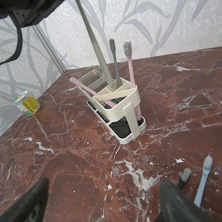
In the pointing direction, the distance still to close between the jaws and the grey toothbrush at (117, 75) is 0.224 m.
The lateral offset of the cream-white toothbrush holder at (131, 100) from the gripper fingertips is 0.053 m right.
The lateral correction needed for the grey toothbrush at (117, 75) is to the right.
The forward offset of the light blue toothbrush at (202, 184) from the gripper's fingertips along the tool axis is 0.068 m.
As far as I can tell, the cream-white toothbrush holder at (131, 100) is 0.242 m from the camera.
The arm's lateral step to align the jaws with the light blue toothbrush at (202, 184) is 0.158 m right.
